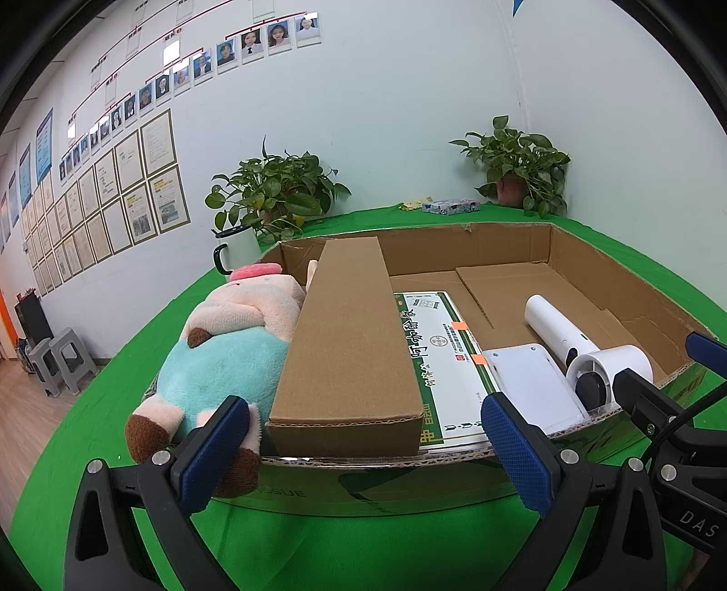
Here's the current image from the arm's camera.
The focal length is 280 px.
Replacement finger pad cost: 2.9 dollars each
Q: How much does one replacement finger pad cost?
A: 2.9 dollars
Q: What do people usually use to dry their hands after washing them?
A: A towel
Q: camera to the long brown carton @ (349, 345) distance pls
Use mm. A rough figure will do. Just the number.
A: 116
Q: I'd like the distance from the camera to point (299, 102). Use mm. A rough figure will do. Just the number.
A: 790
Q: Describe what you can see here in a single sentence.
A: A gripper is in front of a green-covered table holding an open box of assorted items and a plush toy, with potted plants behind and framed papers and portrait photos on the wall.
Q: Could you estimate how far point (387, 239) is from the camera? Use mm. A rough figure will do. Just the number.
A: 336
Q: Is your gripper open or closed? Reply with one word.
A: Open
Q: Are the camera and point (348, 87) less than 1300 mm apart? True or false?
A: true
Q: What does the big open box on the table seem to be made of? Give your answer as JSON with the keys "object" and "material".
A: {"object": "big open box", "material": "cardboard"}
